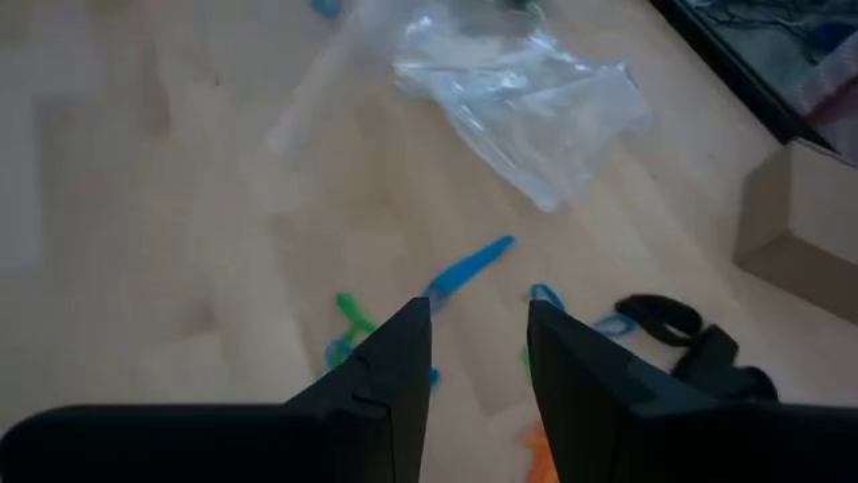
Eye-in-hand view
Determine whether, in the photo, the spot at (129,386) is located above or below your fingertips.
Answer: below
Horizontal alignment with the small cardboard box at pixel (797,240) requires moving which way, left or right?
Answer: right
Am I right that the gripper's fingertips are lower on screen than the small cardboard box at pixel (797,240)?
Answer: yes
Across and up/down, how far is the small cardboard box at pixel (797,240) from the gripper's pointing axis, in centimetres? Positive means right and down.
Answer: [24.2, 4.8]
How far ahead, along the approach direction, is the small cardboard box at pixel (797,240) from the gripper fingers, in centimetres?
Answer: 18.7
